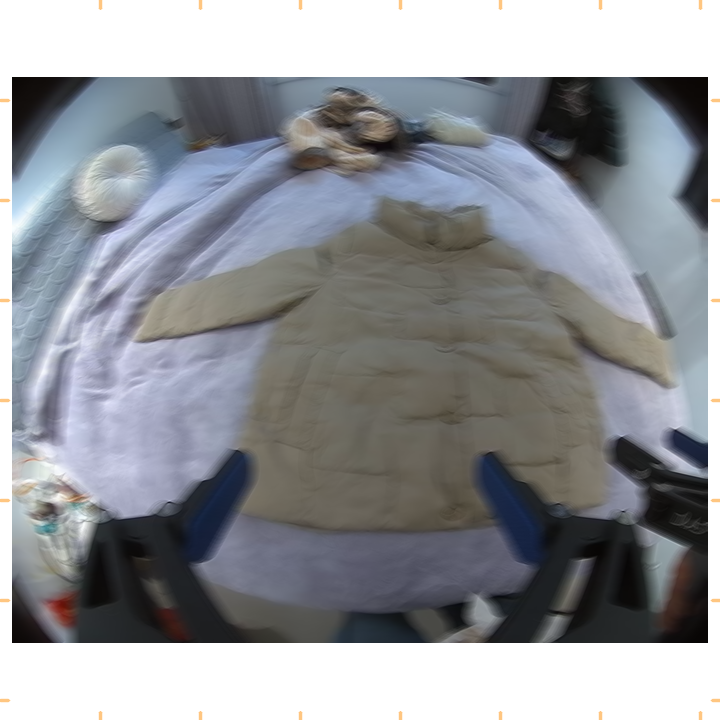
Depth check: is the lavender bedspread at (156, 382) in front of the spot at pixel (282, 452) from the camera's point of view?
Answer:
No.
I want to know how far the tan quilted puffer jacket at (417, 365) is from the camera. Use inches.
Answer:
About 14.3 in.
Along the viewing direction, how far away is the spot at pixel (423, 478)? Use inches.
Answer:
About 11.6 in.
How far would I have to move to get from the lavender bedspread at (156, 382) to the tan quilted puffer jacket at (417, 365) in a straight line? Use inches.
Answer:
About 18.5 in.
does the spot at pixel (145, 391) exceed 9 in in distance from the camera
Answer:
Yes.
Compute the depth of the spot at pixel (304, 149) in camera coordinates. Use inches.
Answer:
About 24.3 in.
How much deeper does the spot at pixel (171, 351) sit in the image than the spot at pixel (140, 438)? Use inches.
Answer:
About 2.9 in.
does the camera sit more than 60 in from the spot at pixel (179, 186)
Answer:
No.
